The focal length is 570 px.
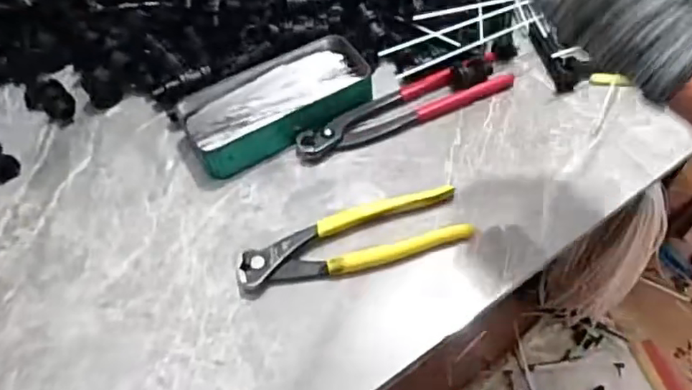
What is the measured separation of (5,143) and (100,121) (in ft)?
0.232

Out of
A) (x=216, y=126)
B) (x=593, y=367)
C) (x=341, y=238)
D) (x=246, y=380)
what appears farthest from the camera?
(x=593, y=367)

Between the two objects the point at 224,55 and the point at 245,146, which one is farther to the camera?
the point at 224,55

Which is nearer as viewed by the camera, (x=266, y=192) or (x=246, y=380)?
(x=246, y=380)

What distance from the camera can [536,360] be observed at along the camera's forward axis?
1.112 meters

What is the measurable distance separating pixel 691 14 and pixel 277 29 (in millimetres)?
341

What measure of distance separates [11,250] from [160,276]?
117 millimetres

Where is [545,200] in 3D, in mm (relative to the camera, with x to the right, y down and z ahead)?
(160, 5, 431)

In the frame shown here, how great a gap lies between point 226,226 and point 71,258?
109 millimetres

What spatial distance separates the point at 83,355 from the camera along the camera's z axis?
415 millimetres

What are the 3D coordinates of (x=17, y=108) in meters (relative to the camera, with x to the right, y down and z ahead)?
(-0.278, -0.077, 0.545)

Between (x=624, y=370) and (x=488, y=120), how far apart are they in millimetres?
830

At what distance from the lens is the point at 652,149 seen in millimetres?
439

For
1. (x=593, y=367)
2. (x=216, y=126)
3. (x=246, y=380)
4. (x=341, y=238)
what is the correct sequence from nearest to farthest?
(x=246, y=380) → (x=341, y=238) → (x=216, y=126) → (x=593, y=367)

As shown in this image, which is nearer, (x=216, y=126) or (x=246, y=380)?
(x=246, y=380)

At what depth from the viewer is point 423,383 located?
107.6 cm

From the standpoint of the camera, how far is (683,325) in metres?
1.127

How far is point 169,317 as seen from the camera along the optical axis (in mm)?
419

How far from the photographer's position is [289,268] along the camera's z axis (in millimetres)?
419

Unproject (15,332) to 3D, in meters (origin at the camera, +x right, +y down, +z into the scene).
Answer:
(-0.217, 0.091, 0.434)

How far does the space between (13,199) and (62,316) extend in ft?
0.394

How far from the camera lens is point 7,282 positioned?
17.84 inches

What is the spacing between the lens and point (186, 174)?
1.598 feet
